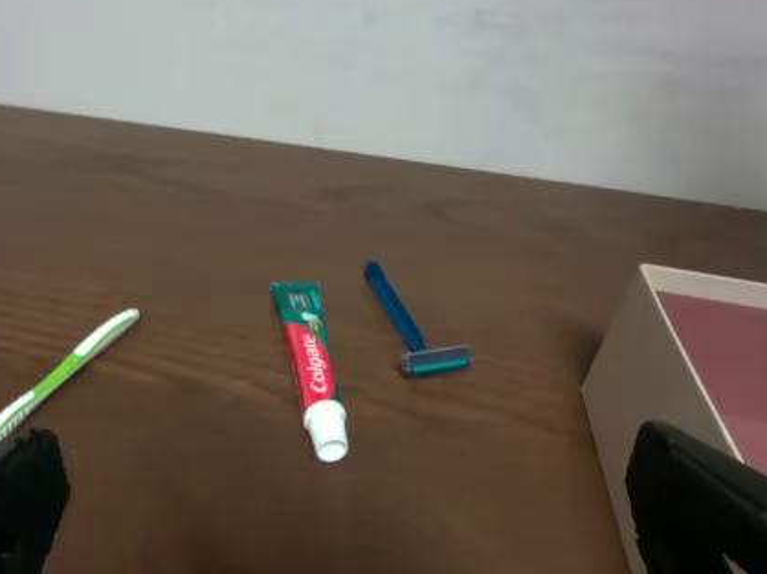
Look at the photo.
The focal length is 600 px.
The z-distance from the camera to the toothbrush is 289 mm.
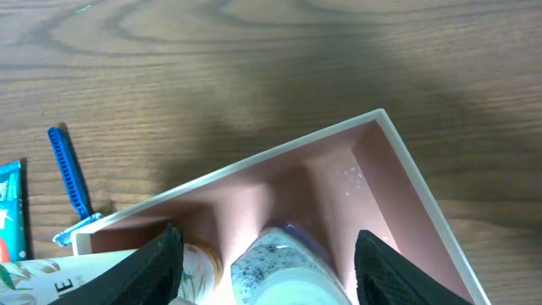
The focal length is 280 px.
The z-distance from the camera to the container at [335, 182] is 234 mm.
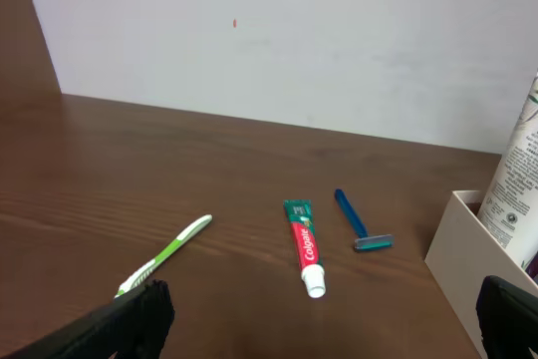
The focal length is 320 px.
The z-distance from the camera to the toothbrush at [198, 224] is 349 mm.
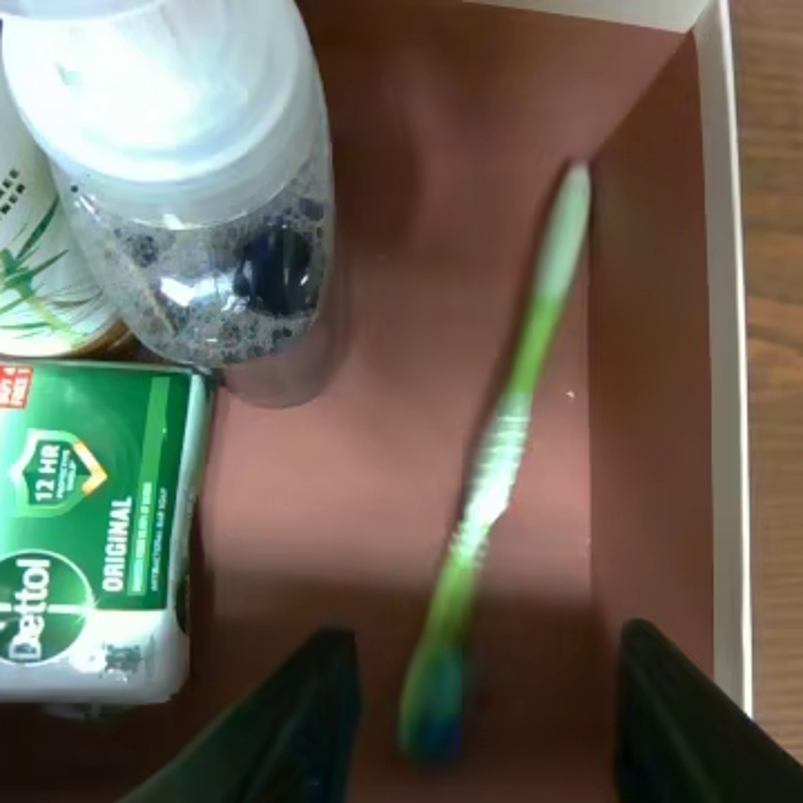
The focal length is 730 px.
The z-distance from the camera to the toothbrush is 216 mm.
